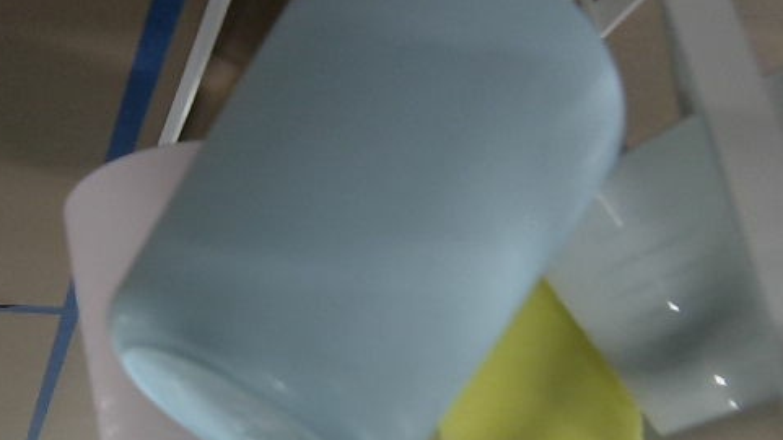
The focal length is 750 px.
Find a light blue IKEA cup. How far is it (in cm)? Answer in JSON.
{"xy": [417, 134], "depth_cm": 11.8}
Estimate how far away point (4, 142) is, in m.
0.292
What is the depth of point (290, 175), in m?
0.118
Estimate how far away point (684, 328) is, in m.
0.163
